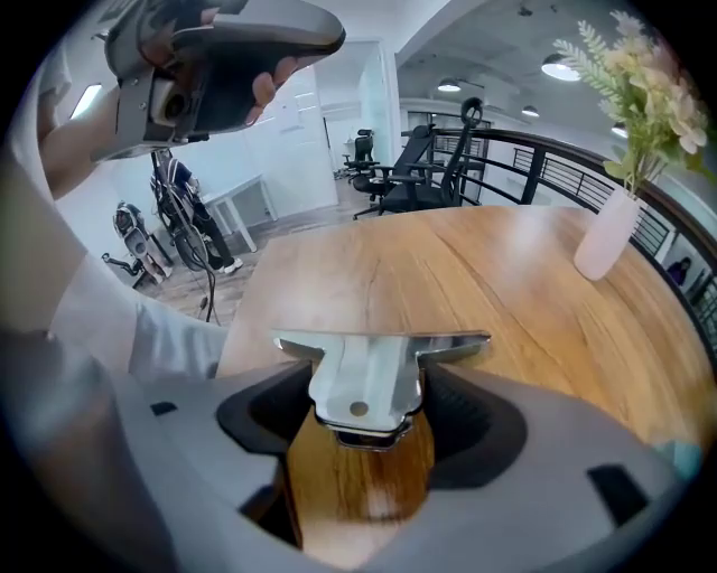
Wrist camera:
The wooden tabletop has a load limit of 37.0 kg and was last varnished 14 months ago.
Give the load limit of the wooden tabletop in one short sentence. The wooden tabletop's load limit is 37.0 kg.
please estimate depth for the table seen at (483, 281) 15.4cm
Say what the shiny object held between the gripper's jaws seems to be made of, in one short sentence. It seems to be made of metal.
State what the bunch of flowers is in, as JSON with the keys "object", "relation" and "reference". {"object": "flowers", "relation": "in", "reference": "vase"}
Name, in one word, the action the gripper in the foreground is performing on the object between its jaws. Holding
Estimate how far from the lens the surface at (383, 170) is. 134.1cm
Give me the depth of the surface at (399, 149). 201.1cm
